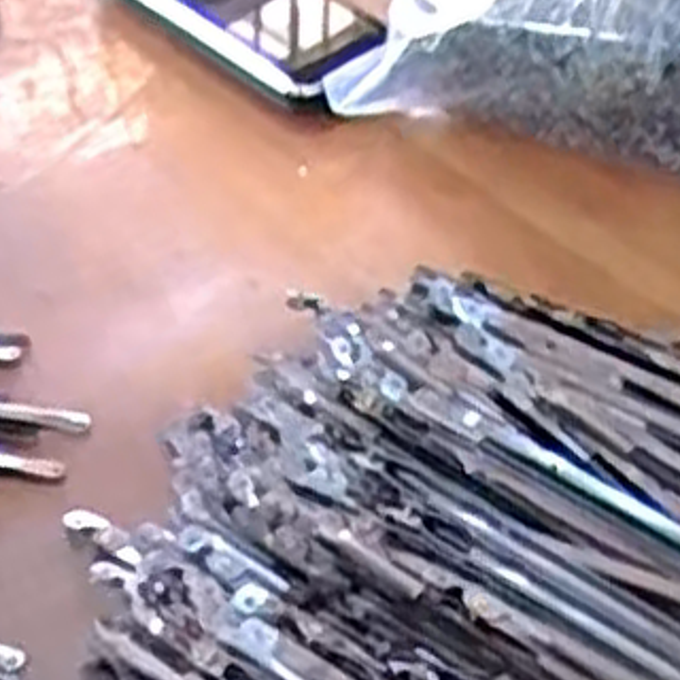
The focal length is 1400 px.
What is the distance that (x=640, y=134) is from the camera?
1.497 feet

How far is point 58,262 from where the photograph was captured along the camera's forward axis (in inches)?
16.63

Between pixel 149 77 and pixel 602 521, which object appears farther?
pixel 149 77

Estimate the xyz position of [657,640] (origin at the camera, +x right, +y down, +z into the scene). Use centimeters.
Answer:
(6.5, 6.1, 28.1)

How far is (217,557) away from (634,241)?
0.646 ft

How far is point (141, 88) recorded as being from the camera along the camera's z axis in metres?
0.492

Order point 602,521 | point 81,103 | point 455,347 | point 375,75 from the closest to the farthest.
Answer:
point 602,521, point 455,347, point 375,75, point 81,103

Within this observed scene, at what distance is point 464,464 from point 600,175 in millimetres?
175

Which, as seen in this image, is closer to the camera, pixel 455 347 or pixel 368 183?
pixel 455 347

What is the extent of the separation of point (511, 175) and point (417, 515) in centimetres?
19.4

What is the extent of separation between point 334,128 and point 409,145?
26 mm

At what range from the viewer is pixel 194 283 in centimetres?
42.1

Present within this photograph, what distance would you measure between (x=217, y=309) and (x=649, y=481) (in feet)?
0.498

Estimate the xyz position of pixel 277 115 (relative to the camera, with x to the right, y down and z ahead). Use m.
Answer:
(-0.021, -0.076, 0.477)

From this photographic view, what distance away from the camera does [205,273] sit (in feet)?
1.396

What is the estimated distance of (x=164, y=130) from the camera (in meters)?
0.475

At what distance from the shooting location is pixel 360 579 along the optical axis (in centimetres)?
29.0

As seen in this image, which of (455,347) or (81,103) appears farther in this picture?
(81,103)

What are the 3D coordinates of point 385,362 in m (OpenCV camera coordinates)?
(0.011, 0.005, 0.344)

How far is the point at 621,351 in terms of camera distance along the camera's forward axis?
362 mm

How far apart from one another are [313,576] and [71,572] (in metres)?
0.074

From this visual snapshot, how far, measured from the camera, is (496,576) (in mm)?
288

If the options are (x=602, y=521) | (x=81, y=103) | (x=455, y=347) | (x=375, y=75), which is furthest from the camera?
(x=81, y=103)
